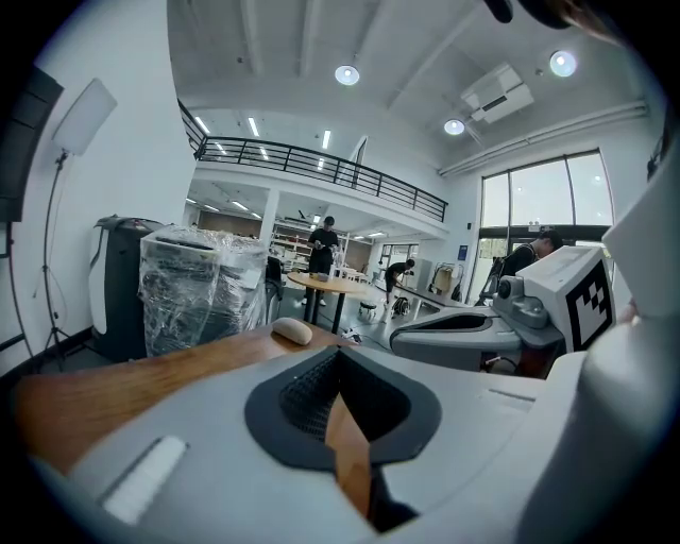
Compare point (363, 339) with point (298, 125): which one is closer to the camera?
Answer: point (363, 339)
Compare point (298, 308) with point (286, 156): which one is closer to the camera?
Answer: point (298, 308)
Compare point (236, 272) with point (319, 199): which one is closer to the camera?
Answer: point (236, 272)
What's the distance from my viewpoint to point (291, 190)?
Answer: approx. 3.48 m
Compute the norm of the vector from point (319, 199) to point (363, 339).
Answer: approx. 3.18 m
